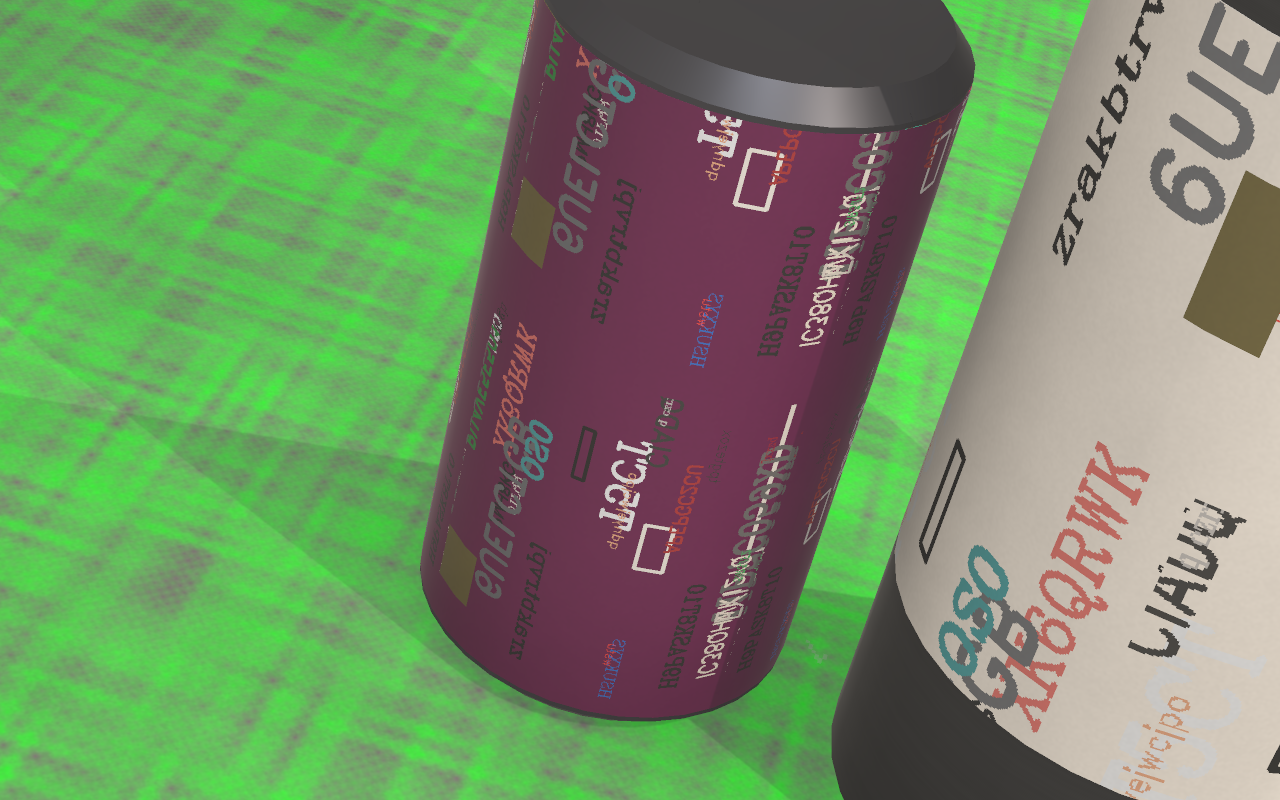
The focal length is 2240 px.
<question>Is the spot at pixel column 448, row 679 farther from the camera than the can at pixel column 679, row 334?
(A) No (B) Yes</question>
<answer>B</answer>
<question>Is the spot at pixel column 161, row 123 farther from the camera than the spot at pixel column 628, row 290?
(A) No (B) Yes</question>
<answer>B</answer>
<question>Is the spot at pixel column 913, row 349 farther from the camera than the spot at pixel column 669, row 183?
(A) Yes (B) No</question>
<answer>A</answer>
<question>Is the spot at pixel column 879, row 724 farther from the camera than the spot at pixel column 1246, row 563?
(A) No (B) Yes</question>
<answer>B</answer>
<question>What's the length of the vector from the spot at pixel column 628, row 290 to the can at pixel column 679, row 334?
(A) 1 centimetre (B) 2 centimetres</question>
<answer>A</answer>
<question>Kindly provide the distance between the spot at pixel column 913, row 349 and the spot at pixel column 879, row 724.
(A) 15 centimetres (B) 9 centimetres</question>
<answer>A</answer>
